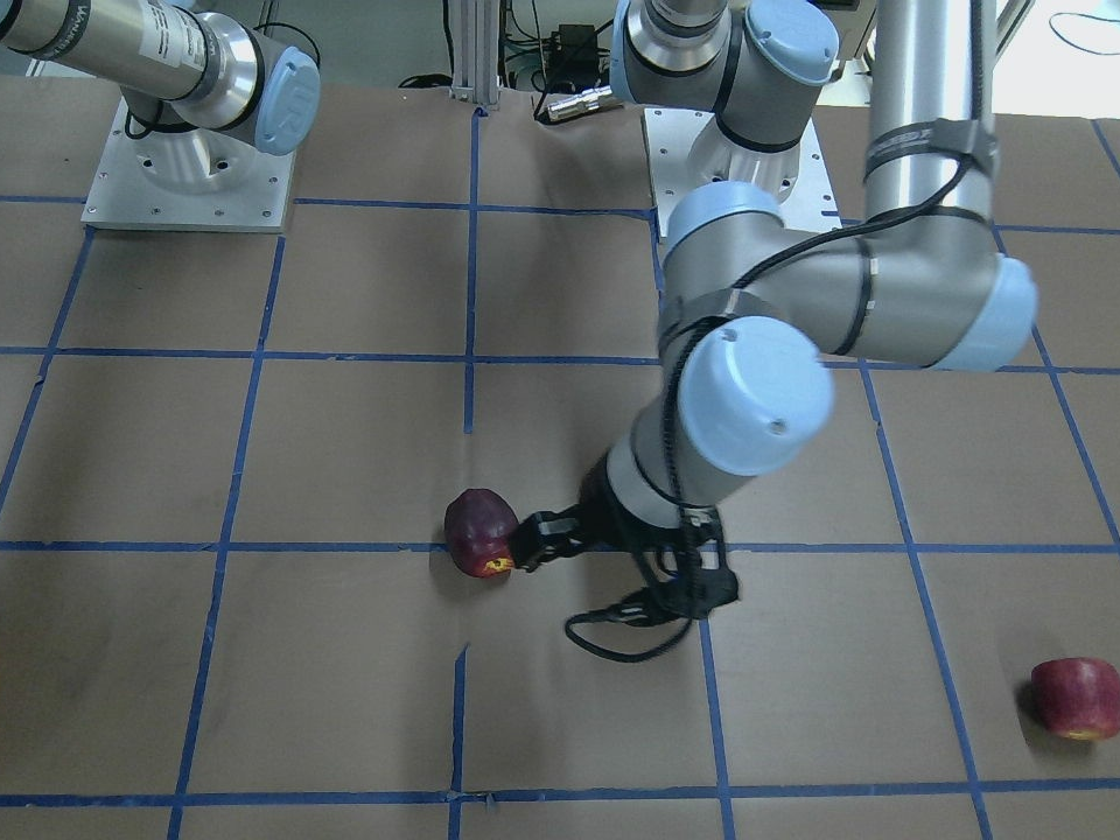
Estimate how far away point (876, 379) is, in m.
0.984
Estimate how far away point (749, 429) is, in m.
0.418
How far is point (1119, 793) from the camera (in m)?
0.763
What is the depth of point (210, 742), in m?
0.747
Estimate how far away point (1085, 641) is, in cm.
83.5
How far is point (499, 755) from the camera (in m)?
0.754
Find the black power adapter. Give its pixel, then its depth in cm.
(573, 55), 223.2 cm
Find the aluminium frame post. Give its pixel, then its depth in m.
(475, 22), 1.086 m
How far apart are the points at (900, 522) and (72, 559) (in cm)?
87.4
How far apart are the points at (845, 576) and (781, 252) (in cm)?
49.8
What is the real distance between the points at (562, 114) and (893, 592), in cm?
76.9
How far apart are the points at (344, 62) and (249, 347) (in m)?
1.612
